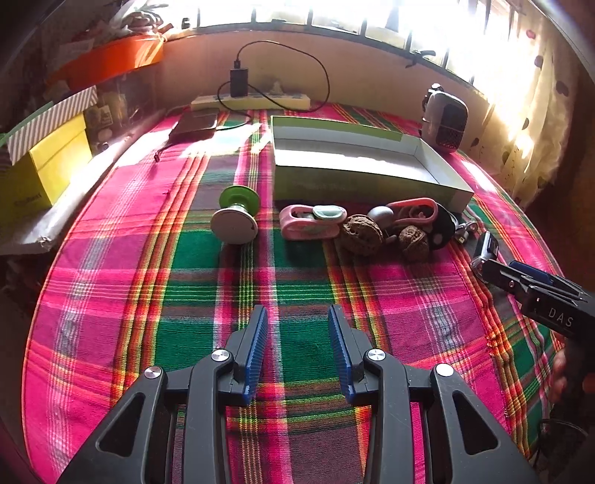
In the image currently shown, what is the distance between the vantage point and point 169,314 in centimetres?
12.5

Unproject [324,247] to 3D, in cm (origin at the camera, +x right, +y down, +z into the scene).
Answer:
(2.1, -0.4, 17.5)

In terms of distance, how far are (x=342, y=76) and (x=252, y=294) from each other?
1.995 ft

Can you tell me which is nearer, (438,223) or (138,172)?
(438,223)

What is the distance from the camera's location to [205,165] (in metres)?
0.241

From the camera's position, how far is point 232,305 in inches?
5.38

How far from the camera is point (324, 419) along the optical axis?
9.7cm

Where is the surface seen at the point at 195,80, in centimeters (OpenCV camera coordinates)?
(-26.1, -44.1, 41.9)

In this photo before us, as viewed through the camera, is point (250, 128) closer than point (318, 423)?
No

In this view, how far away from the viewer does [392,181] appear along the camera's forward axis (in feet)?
0.645

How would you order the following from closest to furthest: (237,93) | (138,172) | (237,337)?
1. (237,337)
2. (138,172)
3. (237,93)

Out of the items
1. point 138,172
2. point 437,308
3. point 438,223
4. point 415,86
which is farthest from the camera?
point 415,86

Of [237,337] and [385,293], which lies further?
[385,293]

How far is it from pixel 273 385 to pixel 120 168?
323mm

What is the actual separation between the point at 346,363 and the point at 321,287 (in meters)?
0.079

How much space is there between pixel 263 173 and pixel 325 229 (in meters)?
0.107

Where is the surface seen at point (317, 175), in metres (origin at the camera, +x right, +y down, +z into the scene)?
(0.017, -0.066, 0.187)

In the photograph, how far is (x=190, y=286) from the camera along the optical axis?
0.141 meters

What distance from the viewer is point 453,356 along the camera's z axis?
123 millimetres

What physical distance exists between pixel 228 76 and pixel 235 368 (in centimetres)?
62.3

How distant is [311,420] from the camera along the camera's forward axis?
9.6cm

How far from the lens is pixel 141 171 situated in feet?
0.743

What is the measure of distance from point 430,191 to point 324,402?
220mm
